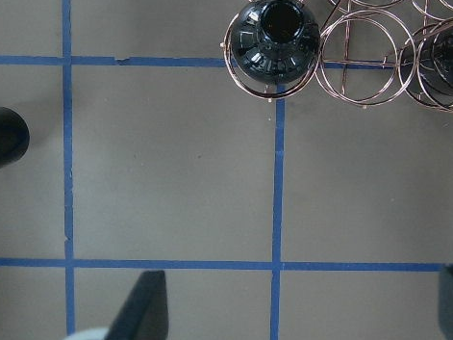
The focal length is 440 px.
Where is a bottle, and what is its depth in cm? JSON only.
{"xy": [274, 31], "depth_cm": 25.4}
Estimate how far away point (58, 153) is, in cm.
51.5
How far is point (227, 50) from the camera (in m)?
0.407
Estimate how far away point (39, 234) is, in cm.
52.2
